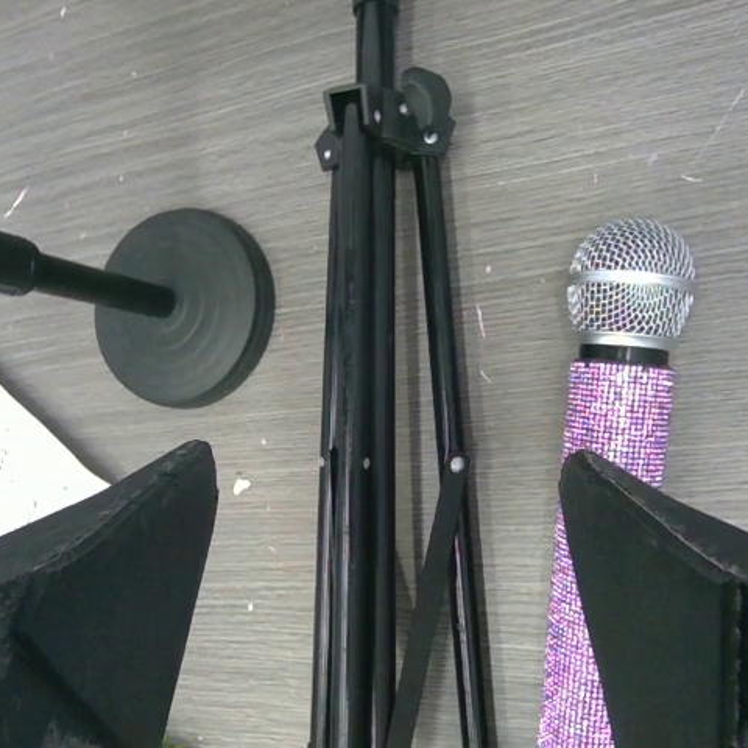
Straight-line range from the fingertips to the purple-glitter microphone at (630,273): 0.15 m.
